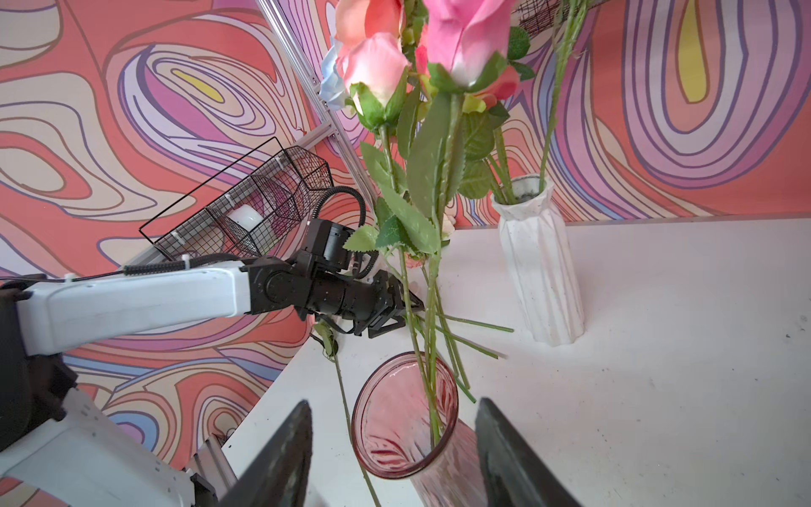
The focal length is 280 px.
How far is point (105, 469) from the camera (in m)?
0.29
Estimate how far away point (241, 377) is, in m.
0.71
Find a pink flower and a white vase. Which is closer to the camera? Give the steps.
Pink flower: at (469, 25), depth ≈ 13.0 cm
White vase: at (530, 224), depth ≈ 33.3 cm
Comparison: 13.0 < 33.3
Closer: pink flower
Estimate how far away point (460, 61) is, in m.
0.14
